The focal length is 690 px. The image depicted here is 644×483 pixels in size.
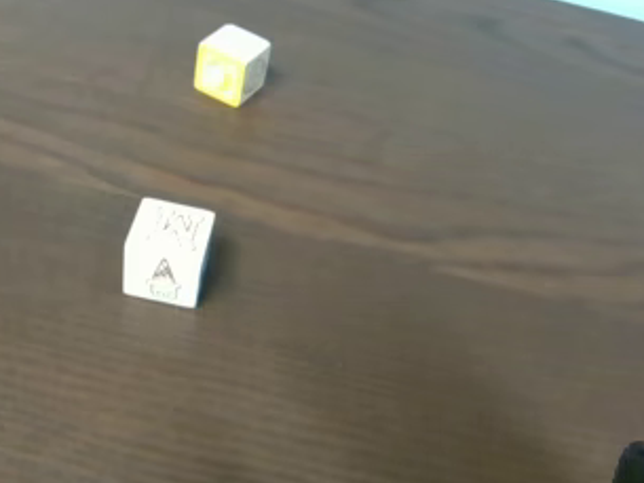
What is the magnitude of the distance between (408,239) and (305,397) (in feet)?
0.356

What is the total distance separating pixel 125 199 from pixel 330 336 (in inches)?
4.53

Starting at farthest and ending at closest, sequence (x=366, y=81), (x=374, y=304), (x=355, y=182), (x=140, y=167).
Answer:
(x=366, y=81) → (x=355, y=182) → (x=140, y=167) → (x=374, y=304)

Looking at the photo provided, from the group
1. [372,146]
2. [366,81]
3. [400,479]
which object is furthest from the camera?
[366,81]

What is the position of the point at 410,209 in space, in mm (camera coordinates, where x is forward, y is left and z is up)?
(354, -44, 16)

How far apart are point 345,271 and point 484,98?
0.639ft

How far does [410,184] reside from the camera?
1.207 ft

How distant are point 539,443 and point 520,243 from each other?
114mm

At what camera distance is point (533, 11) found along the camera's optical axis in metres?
0.557

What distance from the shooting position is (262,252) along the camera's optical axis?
0.310 meters

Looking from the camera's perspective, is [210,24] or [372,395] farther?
[210,24]

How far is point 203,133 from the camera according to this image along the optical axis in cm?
35.9

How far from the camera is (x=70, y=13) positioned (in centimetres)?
41.2

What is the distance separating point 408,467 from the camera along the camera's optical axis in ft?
0.828

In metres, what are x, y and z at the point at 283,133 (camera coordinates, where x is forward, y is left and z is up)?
(0.375, 0.021, 0.059)

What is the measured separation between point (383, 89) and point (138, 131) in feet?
0.521

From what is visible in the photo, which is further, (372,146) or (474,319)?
(372,146)

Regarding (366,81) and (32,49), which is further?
(366,81)

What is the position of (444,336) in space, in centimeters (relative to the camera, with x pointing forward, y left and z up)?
(29.9, -5.2, -4.1)

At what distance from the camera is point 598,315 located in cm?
33.1

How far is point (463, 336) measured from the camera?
302 mm

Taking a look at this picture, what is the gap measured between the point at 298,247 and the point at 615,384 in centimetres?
14.9

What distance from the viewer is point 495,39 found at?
51.0 cm
